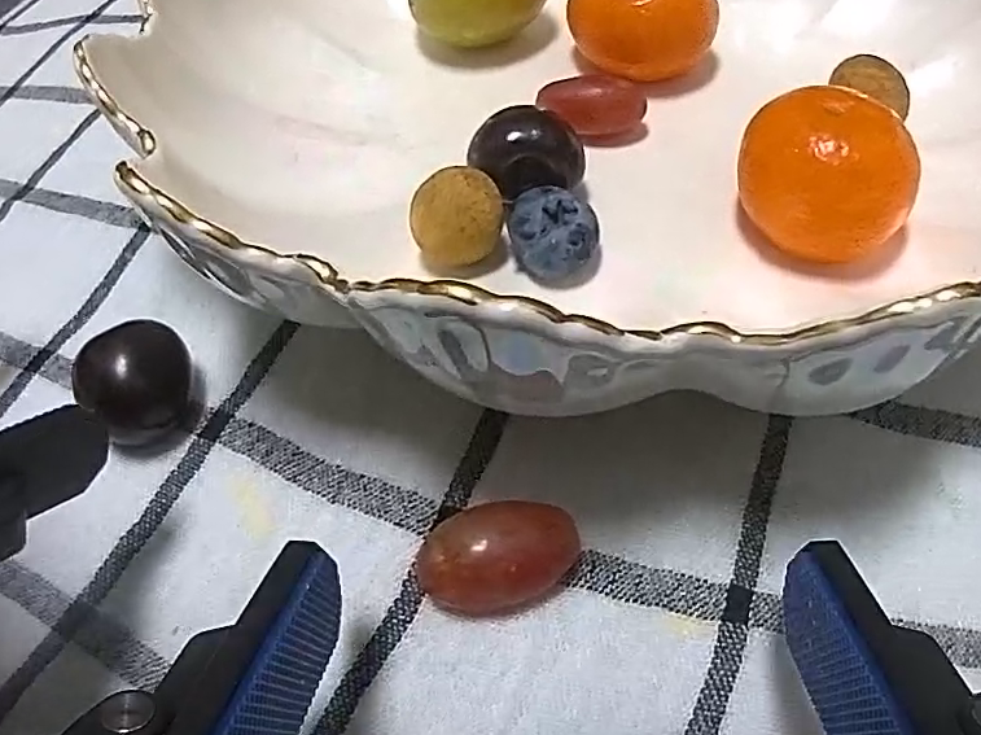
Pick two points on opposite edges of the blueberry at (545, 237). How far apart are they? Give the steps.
Physical span: about 2.1 cm
Edges: (507, 237), (599, 237)
Apparent span = 599 - 507 = 92 px
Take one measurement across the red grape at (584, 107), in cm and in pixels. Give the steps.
Physical span: about 3.0 cm
Edges: (537, 101), (644, 116)
Apparent span = sqrt((644 - 537)^2 + (116 - 101)^2) = 108 px
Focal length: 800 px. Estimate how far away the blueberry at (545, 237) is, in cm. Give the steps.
Depth = focal length * physical span / apparent span = 800 * 2.1 / 92 = 18.3 cm
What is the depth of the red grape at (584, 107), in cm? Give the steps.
Depth = focal length * physical span / apparent span = 800 * 3.0 / 108 = 22.2 cm
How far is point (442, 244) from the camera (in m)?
0.177
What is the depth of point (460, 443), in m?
0.167
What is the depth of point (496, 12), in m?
0.234
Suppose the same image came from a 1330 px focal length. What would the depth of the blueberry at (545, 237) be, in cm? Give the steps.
Depth = focal length * physical span / apparent span = 1330 * 2.1 / 92 = 30.4 cm
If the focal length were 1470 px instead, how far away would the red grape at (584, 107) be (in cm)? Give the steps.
Depth = focal length * physical span / apparent span = 1470 * 3.0 / 108 = 40.8 cm
